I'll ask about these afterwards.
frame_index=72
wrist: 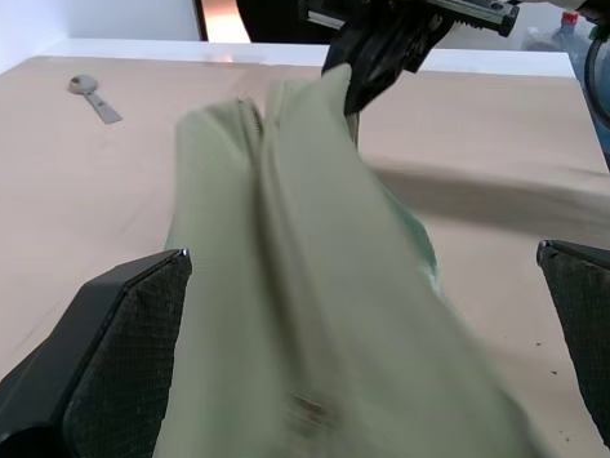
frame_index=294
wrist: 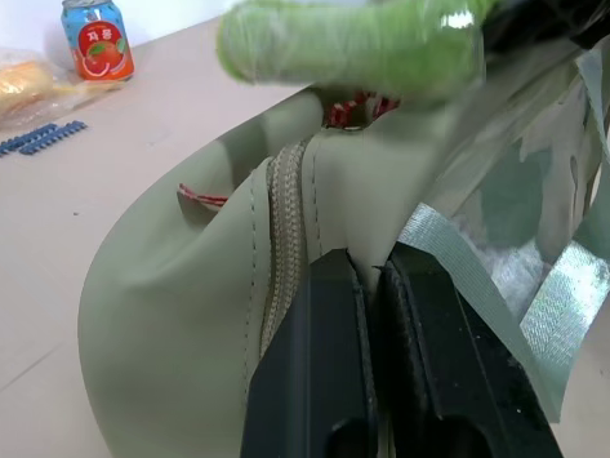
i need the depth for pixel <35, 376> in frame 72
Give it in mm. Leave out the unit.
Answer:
62
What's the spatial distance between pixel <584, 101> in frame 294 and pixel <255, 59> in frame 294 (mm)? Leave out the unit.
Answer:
147
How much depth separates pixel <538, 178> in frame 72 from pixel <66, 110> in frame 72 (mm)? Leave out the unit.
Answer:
186
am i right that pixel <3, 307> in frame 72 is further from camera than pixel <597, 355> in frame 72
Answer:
yes
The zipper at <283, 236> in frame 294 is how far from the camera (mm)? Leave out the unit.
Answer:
102
